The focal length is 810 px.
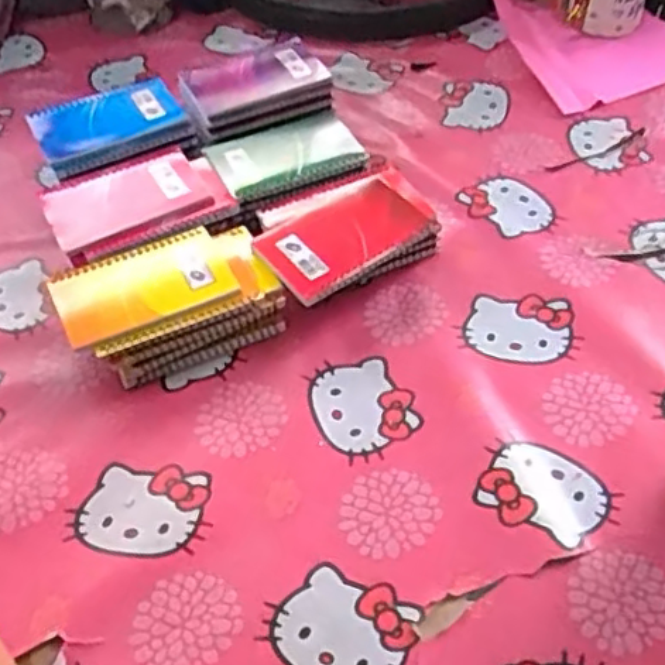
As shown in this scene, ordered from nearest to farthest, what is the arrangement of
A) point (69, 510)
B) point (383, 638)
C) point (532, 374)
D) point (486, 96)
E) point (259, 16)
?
point (383, 638), point (69, 510), point (532, 374), point (486, 96), point (259, 16)

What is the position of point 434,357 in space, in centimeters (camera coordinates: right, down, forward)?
(7.9, 2.0, 63.0)

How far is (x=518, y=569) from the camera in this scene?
0.514m

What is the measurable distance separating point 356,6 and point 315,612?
0.701 meters

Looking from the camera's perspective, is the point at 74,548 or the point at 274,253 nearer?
the point at 74,548

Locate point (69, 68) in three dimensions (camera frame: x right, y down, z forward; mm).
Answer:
(-297, -298, 915)

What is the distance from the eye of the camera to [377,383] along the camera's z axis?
2.018ft

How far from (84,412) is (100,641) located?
18.0 cm

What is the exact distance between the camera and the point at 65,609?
0.505 metres

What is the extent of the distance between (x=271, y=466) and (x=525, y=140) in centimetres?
43.6

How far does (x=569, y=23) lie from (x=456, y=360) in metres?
0.509

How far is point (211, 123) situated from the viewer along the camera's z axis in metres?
0.768

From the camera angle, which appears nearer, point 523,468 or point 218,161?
point 523,468

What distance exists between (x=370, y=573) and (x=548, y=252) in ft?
1.079

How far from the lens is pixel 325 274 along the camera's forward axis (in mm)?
633

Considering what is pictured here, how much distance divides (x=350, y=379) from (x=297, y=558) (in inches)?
5.92

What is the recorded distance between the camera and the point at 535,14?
37.15 inches

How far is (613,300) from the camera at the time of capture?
66.2 centimetres

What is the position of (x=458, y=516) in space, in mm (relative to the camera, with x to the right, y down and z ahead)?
(84, 123, 543)

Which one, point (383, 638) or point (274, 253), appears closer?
point (383, 638)

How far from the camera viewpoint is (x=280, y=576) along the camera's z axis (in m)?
0.518

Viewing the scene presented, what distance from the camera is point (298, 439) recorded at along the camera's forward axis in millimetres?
586

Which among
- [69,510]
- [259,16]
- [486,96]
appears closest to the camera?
[69,510]
